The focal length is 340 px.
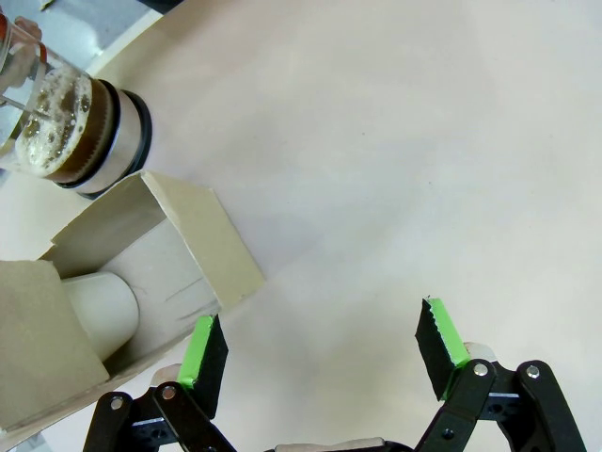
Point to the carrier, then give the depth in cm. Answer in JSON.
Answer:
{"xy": [202, 247], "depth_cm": 17.5}

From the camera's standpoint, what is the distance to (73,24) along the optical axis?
4.674 ft

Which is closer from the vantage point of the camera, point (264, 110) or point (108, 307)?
point (108, 307)

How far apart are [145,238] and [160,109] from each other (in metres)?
0.109

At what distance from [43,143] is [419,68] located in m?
0.272

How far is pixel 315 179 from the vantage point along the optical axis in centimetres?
24.0

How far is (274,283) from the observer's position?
9.44 inches

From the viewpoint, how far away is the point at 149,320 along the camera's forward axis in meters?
0.251

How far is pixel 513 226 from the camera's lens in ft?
0.716

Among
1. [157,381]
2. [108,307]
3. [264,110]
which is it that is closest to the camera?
[157,381]

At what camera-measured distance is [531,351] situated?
21.0 centimetres

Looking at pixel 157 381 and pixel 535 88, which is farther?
pixel 535 88

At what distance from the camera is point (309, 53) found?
9.67 inches

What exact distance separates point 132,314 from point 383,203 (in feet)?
0.688

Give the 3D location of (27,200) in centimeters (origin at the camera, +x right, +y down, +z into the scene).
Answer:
(-29.0, -3.3, 27.9)

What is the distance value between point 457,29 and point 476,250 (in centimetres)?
18.3

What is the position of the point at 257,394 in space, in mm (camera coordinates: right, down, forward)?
(-33, 123, 237)

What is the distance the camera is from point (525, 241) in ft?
0.710
